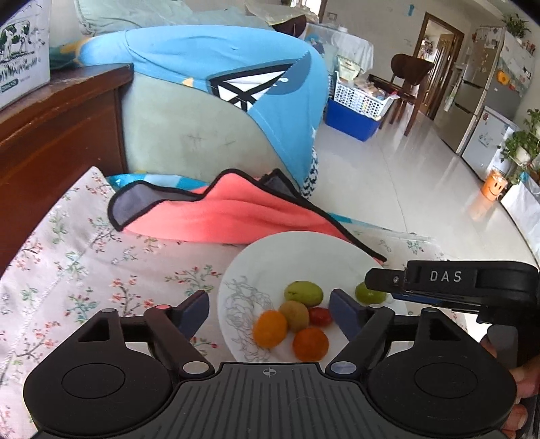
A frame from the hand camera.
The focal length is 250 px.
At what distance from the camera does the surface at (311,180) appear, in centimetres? 48.5
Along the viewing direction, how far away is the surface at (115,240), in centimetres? 26.8
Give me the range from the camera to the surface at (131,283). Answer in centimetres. 23.0
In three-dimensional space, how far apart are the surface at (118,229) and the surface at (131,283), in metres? 0.082
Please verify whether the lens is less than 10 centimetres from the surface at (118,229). no
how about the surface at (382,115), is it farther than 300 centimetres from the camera no
